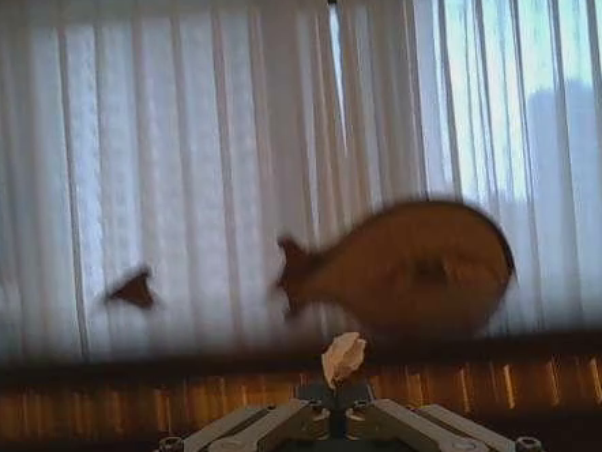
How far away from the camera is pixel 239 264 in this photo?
2.154 metres

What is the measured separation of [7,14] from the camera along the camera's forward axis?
7.554 ft

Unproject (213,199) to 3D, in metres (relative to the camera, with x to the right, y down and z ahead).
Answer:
(-0.357, -0.105, 2.192)

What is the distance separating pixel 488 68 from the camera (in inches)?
85.08

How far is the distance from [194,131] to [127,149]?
29.2 cm

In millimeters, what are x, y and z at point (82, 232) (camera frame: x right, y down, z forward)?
(-909, 28, 2221)

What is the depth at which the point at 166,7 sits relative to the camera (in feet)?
7.464

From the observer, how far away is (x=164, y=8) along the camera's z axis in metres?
2.276

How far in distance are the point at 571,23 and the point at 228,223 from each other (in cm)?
158.3

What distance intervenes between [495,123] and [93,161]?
5.394 ft

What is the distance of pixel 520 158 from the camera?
212.8 cm

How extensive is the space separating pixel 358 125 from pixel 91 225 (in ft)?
3.841

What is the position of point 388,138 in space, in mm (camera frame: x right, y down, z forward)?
(350, -346, 2148)

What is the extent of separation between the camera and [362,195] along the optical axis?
2143 mm

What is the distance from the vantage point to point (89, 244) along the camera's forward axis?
7.260 feet

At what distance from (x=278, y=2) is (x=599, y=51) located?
129.3 centimetres

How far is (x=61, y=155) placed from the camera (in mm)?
2257

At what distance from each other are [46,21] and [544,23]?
203.8 centimetres
